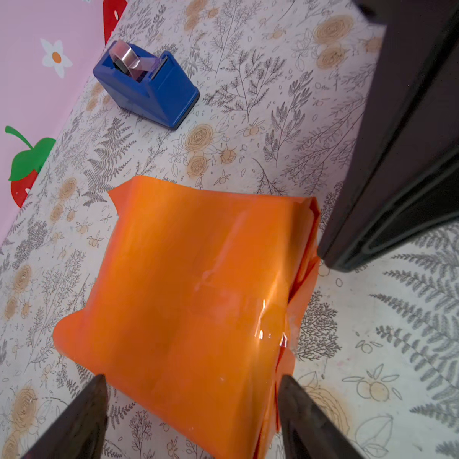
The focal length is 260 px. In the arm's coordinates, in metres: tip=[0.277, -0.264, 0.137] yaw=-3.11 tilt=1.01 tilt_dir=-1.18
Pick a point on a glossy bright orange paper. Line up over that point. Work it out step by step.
Glossy bright orange paper: at (187, 322)
Spot straight below the gripper: (235, 384)
Offset right in the image ≈ -0.027 m
Offset up in the image ≈ 0.031 m
Image right, in the arm's axes = (cos(yaw), sin(yaw)) = (cos(-3.11), sin(-3.11)) = (-1.000, -0.032)
Image up, in the arm's axes = (-sin(yaw), cos(yaw)) = (0.032, -1.000)
Move = offset right × image right + offset up × image up = -0.027 × (-1.000, -0.032) + 0.031 × (0.032, -1.000) = (0.028, -0.030) m
New position = tip + move = (0.277, -0.264) + (0.028, -0.030) = (0.305, -0.294) m
Length of the move = √(0.028² + (-0.030)²) = 0.041 m
Lined up already (within 0.02 m)? 0.041 ≥ 0.02, so no
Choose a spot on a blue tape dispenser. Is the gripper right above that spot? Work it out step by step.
Blue tape dispenser: at (147, 83)
Spot straight below the gripper: (235, 384)
Offset right in the image ≈ -0.089 m
Offset up in the image ≈ 0.294 m
Image right, in the arm's axes = (cos(yaw), sin(yaw)) = (cos(-3.11), sin(-3.11)) = (-1.000, -0.032)
Image up, in the arm's axes = (-sin(yaw), cos(yaw)) = (0.032, -1.000)
Move = offset right × image right + offset up × image up = -0.089 × (-1.000, -0.032) + 0.294 × (0.032, -1.000) = (0.098, -0.291) m
New position = tip + move = (0.277, -0.264) + (0.098, -0.291) = (0.375, -0.555) m
Length of the move = √(0.098² + (-0.291)²) = 0.307 m
Lined up (within 0.02 m)? 0.307 ≥ 0.02, so no
